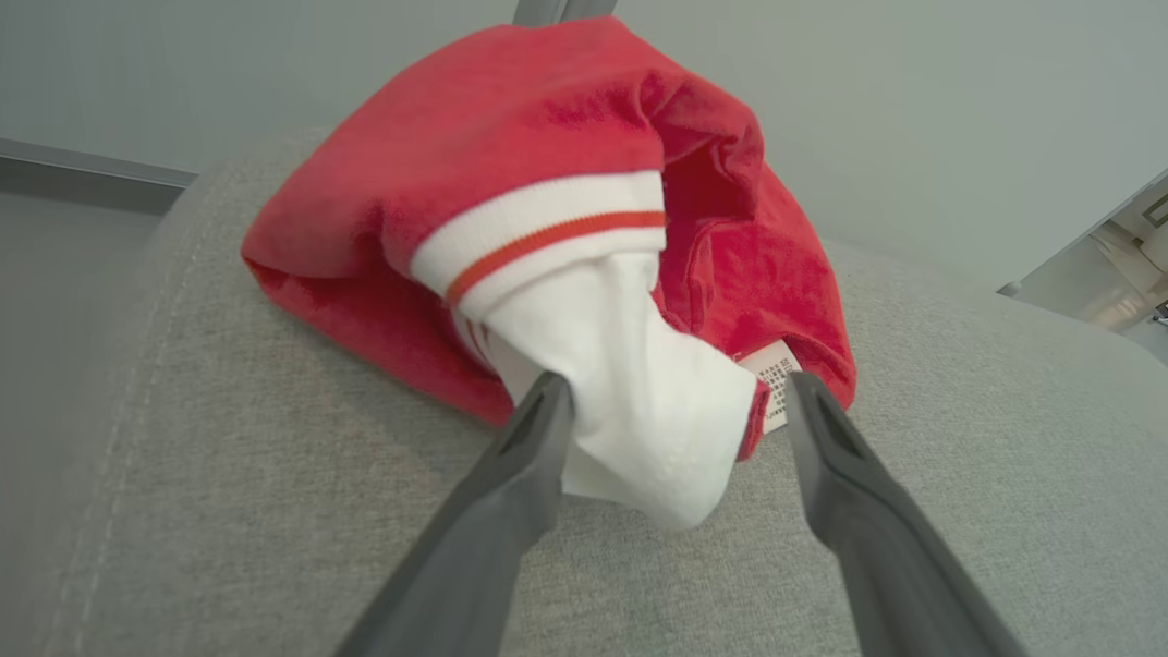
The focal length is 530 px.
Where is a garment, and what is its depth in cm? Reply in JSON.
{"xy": [536, 220], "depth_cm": 10.3}
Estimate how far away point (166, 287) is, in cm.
17.6
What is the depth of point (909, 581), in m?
0.065
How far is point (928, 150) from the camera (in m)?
0.700
